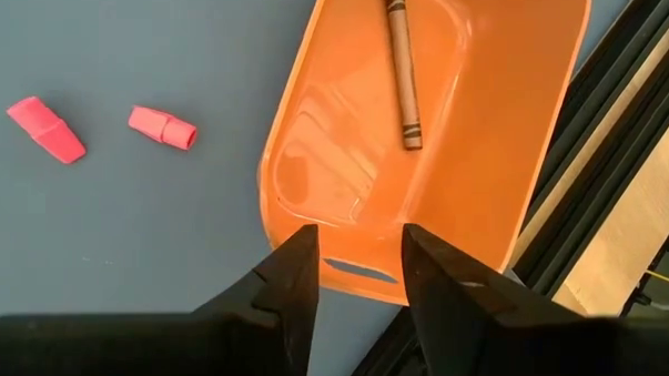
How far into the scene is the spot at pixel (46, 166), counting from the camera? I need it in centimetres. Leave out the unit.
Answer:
13.3
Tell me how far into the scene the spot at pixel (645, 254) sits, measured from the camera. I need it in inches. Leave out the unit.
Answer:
11.4
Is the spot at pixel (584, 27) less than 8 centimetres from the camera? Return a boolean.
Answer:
false
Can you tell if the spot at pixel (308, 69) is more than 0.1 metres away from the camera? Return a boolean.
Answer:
true
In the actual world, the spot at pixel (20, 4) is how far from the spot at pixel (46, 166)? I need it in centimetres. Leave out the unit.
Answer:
5.7
